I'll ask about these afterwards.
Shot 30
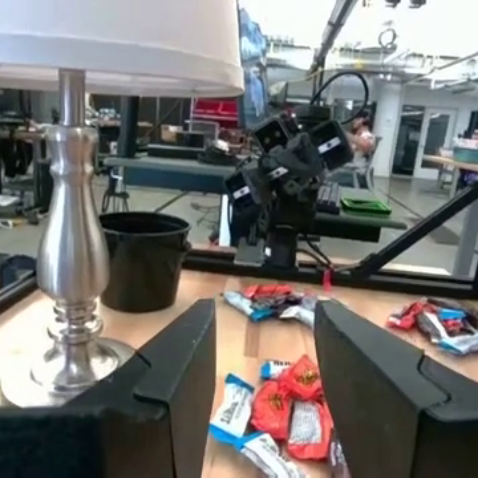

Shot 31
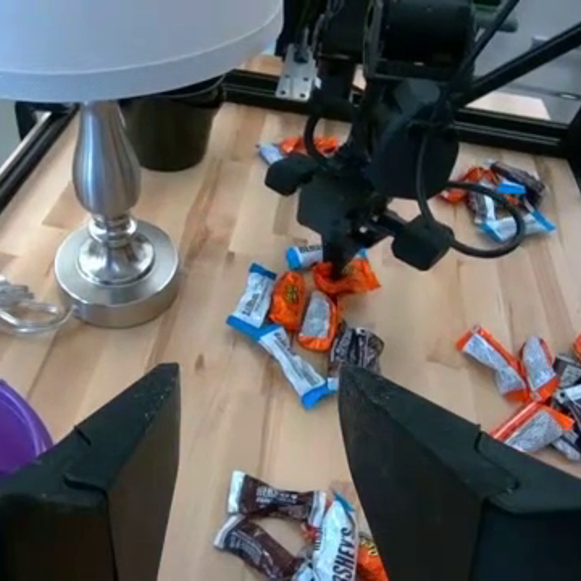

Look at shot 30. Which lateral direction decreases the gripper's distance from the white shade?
left
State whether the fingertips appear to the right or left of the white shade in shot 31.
right
